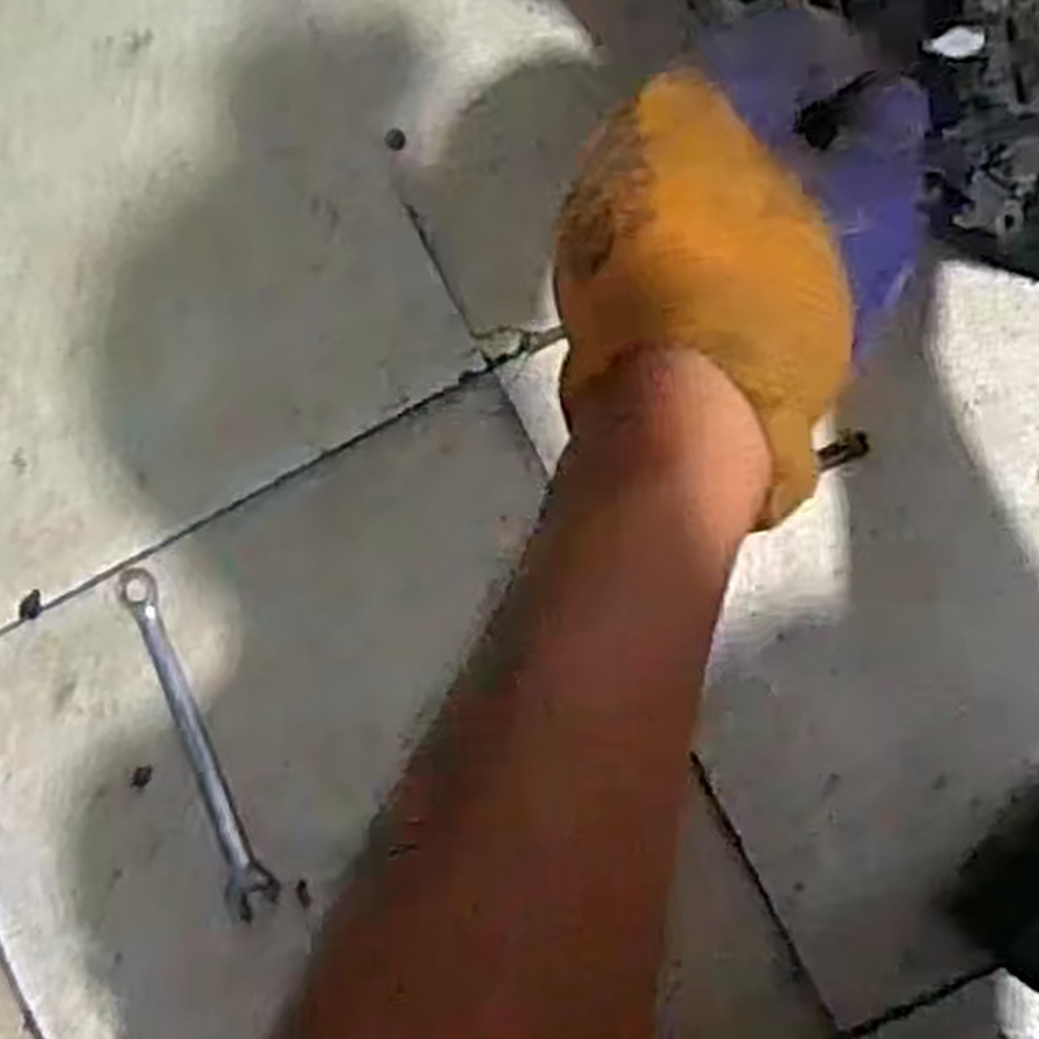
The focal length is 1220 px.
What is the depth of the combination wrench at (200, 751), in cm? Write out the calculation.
Opposite edges: (122, 569), (264, 909)
Real span across the line of sight ≈ 20.6 cm
Span in pixels = √((264 − 122)² + (909 − 569)²) = 368 px
Depth = focal length × real span / span in pixels = 1220 × 20.6 / 368 = 68.3 cm
